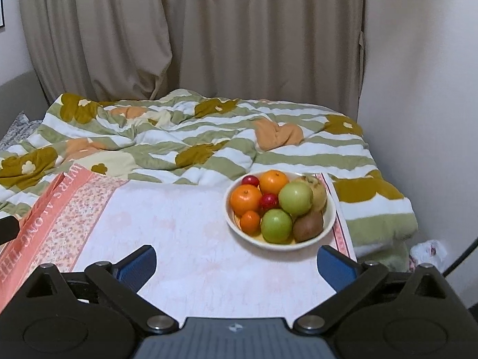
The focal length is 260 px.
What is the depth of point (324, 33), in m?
1.226
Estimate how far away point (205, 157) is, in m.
0.905
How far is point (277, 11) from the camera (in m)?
1.163
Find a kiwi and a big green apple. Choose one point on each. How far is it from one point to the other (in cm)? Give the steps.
Kiwi: at (308, 225), depth ≈ 38.1 cm
Big green apple: at (275, 221), depth ≈ 39.6 cm
Difference in the image plane ≈ 5.0 cm
Depth difference = 39.6 − 38.1 = 1.5 cm
Distance = √(difference in the image plane² + depth difference²) = √(5.0² + 1.5²) = 5.2 cm
